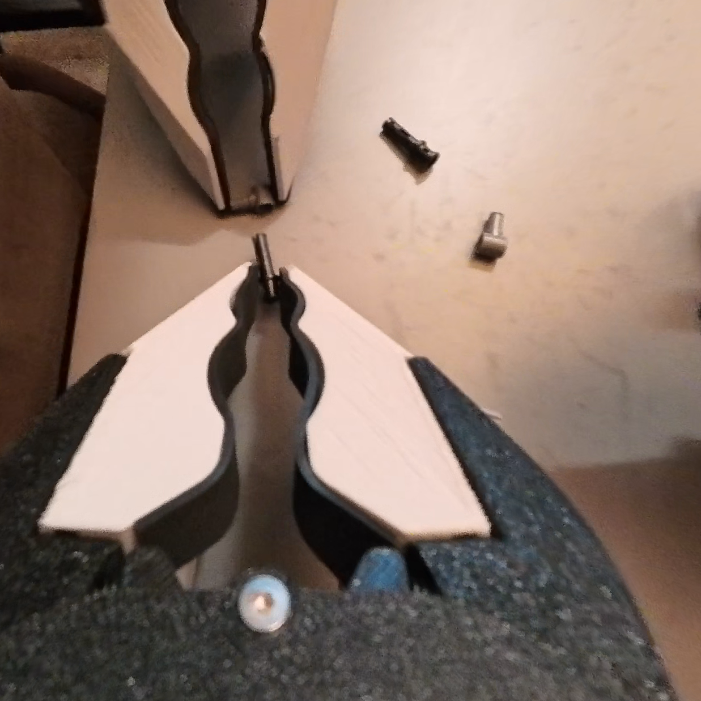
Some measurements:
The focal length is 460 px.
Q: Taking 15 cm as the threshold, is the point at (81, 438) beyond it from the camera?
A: No.
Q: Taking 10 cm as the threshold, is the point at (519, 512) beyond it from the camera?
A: No.
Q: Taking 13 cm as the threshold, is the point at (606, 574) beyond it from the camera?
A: No.
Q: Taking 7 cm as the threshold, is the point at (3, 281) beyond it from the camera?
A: Yes.
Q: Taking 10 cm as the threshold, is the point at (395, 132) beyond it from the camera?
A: Yes.
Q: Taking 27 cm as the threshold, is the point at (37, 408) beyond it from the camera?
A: No.
